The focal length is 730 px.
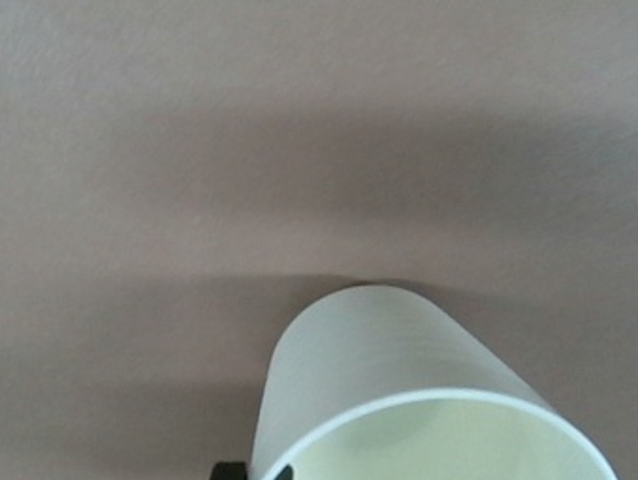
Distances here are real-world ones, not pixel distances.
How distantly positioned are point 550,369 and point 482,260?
4.2cm

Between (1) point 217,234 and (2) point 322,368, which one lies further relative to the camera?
(1) point 217,234

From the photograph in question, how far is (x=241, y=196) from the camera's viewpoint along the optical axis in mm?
209

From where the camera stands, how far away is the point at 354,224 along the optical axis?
0.213 meters

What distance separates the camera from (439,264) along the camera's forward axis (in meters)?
0.218

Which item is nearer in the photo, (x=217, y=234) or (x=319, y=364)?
(x=319, y=364)

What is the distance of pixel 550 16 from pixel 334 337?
4.35 inches

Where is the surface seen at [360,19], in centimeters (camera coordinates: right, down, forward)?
(1.1, -6.1, 20.3)

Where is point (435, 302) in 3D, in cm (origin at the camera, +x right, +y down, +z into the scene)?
(3.5, 1.9, 22.0)

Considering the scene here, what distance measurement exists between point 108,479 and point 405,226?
119mm

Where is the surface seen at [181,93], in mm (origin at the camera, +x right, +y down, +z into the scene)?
(-38, -41, 202)

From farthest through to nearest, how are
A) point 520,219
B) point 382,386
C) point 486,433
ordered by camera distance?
point 520,219
point 486,433
point 382,386

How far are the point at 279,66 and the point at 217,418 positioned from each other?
0.348ft

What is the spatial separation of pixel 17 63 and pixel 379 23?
0.326 feet

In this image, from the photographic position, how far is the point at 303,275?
215mm

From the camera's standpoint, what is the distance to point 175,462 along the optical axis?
222 millimetres

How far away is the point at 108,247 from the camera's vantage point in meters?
0.208

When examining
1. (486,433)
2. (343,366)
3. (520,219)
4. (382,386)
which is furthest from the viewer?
(520,219)

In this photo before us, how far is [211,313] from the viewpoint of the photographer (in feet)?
0.704

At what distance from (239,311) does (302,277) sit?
2.1 cm

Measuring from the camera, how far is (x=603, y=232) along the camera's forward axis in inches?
8.69

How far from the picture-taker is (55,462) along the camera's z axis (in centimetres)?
21.9

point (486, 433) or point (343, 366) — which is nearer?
point (343, 366)
